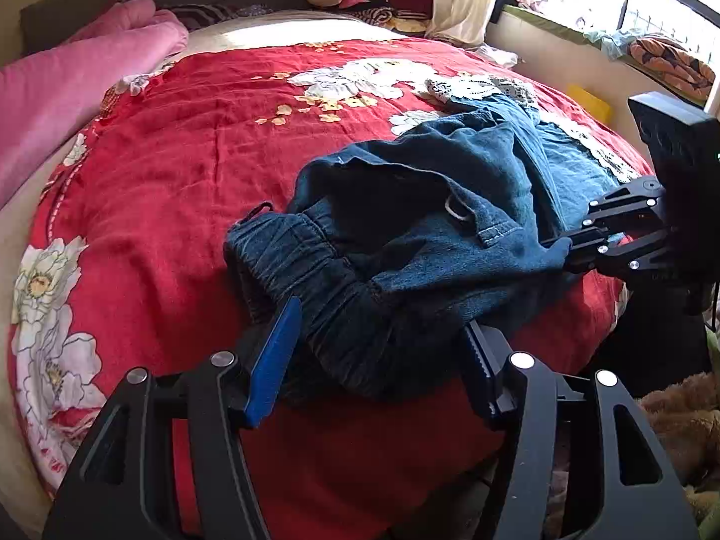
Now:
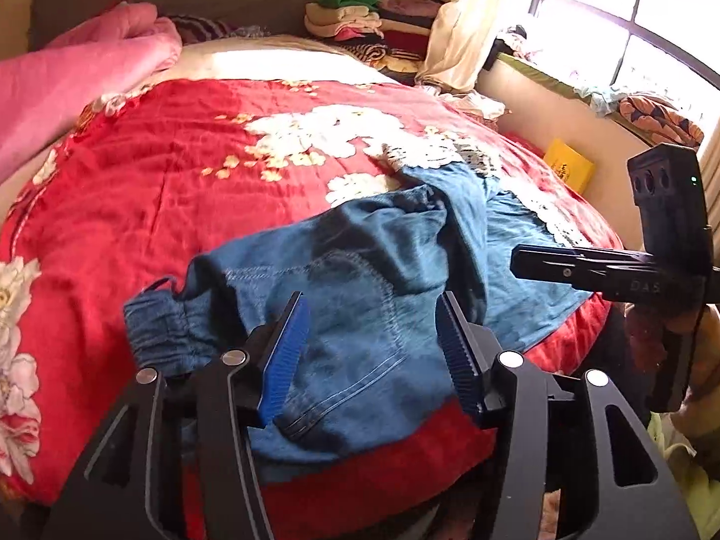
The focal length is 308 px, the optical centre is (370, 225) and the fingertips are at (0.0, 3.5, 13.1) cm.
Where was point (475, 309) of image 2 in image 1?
[556, 218]
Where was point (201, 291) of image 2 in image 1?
[315, 200]
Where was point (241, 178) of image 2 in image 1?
[299, 122]
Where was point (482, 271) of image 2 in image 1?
[552, 186]
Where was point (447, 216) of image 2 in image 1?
[513, 133]
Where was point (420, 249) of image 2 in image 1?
[503, 159]
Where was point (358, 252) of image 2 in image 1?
[454, 162]
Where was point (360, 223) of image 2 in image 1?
[449, 139]
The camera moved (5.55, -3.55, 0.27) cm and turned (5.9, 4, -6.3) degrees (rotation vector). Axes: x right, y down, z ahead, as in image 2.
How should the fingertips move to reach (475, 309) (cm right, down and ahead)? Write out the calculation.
Same point in image 1: (556, 218)
Lens distortion: too large to triangulate
Depth ≈ 22.6 cm
Right of the camera ≈ 8.3 cm
Down from the camera ≈ 6.6 cm
Offset = (right, down, depth) − fingertips = (8.3, 6.6, 22.6) − (0.0, 3.5, 13.1) = (8.3, 3.1, 9.5) cm
Would the fingertips close on that exact spot? no
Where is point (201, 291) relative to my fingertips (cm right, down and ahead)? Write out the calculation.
Same point in image 1: (315, 200)
Lens distortion: too large to triangulate
Depth ≈ 15.2 cm
Right of the camera ≈ -9.5 cm
Down from the camera ≈ 3.7 cm
Offset = (right, down, depth) − fingertips = (-9.5, 3.7, 15.2) − (0.0, 3.5, 13.1) = (-9.5, 0.2, 2.1) cm
Would the fingertips close on that exact spot? no
